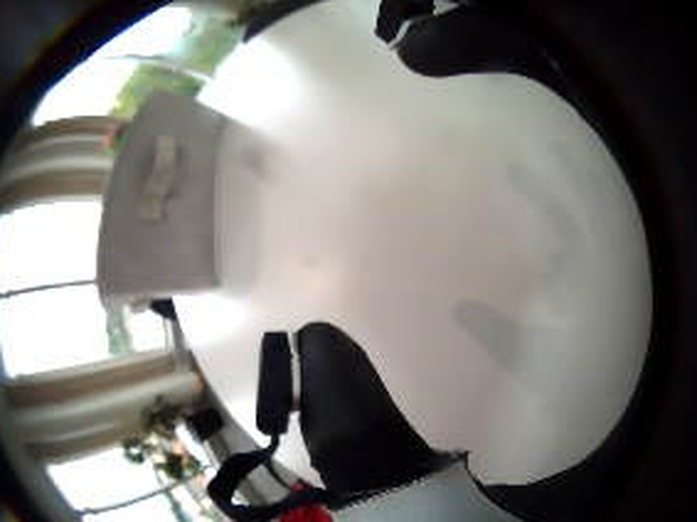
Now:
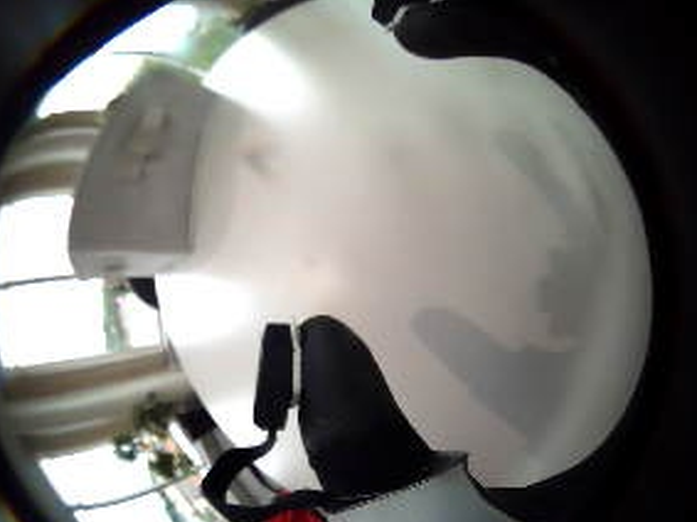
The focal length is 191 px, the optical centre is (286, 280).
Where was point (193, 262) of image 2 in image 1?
[220, 295]
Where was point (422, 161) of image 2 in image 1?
[430, 255]
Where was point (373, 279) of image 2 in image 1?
[383, 341]
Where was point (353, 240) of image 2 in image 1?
[370, 311]
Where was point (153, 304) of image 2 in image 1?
[165, 314]
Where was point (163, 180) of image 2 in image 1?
[185, 218]
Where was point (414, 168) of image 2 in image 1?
[423, 261]
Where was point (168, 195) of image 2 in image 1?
[192, 233]
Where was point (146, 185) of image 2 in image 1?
[170, 225]
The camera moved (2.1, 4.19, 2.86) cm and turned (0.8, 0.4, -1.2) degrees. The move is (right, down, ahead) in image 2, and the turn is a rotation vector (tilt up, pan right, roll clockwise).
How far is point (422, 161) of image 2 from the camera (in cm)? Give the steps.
In image 1: (430, 255)
Lens distortion: too large to triangulate
Depth by eye: about 6.4 cm
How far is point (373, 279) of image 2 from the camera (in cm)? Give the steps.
In image 1: (383, 341)
Lens distortion: too large to triangulate
Depth by eye: about 8.1 cm
